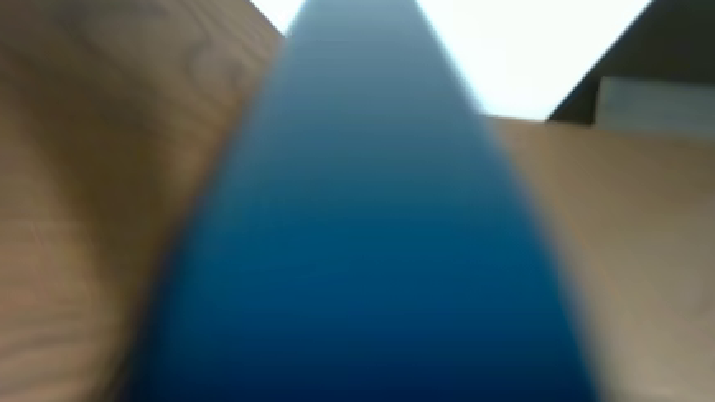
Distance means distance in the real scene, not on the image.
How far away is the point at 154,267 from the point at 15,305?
14.3 centimetres

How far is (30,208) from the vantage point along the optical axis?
0.297 m

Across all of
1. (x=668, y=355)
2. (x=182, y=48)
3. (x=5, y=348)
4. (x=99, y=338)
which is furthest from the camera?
(x=668, y=355)

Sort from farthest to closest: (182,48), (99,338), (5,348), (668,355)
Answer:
(668,355) > (182,48) > (99,338) > (5,348)

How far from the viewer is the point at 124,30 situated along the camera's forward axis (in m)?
0.350

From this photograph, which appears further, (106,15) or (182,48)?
(182,48)

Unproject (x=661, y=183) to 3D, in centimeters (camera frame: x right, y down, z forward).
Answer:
(46.5, -2.7, 81.9)

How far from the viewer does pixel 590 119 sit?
845mm

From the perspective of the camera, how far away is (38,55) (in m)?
0.283

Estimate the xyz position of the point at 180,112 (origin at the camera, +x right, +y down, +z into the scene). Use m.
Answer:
(-0.147, -0.074, 0.440)

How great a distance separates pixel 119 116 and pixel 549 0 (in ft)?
1.177

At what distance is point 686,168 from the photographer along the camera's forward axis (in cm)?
81.1

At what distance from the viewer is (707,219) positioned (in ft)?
2.637

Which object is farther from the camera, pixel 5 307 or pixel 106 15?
pixel 106 15

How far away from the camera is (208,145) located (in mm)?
498

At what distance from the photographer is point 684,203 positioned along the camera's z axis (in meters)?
0.810

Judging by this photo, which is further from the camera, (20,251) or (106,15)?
(106,15)

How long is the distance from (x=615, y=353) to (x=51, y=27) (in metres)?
0.844

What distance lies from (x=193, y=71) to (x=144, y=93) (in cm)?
7.2

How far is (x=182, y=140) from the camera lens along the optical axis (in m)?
0.448

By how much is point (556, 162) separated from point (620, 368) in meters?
0.328

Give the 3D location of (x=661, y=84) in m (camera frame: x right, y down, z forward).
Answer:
(0.474, -0.182, 0.827)

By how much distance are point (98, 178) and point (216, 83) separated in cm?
17.8
